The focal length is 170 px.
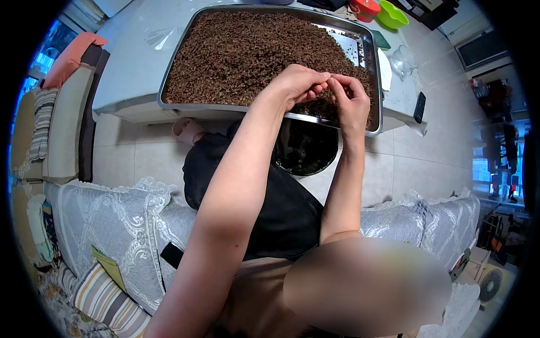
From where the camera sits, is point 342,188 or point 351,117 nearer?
point 351,117

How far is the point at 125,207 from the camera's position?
0.427 meters

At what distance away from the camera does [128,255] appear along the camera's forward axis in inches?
15.99

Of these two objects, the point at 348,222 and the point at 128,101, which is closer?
the point at 348,222

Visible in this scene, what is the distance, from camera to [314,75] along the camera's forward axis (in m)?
0.260

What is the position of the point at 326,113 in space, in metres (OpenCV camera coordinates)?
(0.131, -0.143, 0.384)

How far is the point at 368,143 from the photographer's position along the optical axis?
2.929 feet

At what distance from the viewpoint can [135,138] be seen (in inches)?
30.11

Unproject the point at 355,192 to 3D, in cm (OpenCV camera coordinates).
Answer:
(17.0, 3.9, 32.3)

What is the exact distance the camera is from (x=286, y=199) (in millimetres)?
333

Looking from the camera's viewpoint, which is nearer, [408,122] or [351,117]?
[351,117]

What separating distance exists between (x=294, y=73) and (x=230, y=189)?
0.675 ft

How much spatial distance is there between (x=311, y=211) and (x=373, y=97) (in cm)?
36.1

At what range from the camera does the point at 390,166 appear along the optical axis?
90.5 cm

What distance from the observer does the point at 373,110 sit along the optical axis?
396 mm

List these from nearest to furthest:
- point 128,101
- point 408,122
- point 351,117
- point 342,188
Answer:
point 351,117 < point 342,188 < point 128,101 < point 408,122

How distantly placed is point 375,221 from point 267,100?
56.3 centimetres

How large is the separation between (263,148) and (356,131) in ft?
0.561

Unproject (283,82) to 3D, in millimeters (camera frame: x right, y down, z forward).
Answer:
(18, -137, 238)

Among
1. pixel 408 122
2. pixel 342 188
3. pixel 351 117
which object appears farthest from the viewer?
pixel 408 122

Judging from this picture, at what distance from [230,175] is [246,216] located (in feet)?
0.197

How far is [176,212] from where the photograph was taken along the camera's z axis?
0.525 m

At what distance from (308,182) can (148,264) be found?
2.705 ft
